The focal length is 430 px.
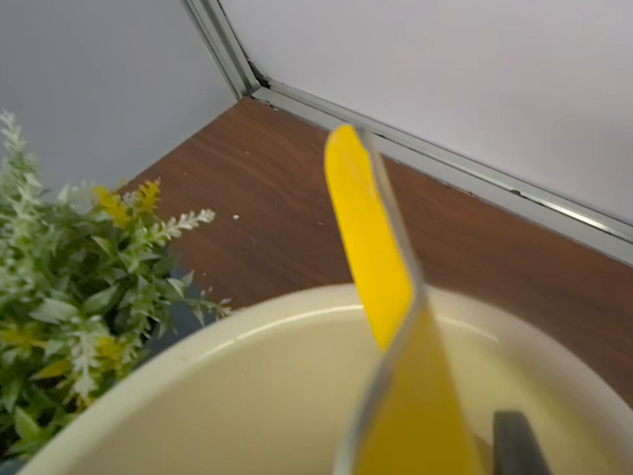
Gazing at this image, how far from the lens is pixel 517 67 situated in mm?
298

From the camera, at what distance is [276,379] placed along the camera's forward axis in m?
0.18

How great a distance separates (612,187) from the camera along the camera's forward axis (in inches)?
11.88

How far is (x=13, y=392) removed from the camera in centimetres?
22.8

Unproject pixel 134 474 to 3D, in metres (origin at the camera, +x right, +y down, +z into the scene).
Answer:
(-0.056, 0.073, 0.182)

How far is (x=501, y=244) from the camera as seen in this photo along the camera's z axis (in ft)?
1.23

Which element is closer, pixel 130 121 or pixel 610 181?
pixel 610 181

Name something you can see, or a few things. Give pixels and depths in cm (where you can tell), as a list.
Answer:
- yellow trowel (406, 437)
- cream bucket (219, 437): 19.0 cm

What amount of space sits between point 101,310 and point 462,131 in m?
0.30

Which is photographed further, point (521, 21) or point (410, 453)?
point (521, 21)

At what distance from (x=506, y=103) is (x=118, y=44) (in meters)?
0.43

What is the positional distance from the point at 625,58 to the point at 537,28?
0.06 meters

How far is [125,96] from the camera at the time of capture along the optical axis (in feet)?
1.89

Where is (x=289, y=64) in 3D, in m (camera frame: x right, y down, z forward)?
(-0.030, -0.197, 0.551)

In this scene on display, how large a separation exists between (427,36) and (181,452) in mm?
313

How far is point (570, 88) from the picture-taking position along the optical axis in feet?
0.90

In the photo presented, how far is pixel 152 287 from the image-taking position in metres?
0.24

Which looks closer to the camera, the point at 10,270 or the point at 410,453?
the point at 410,453
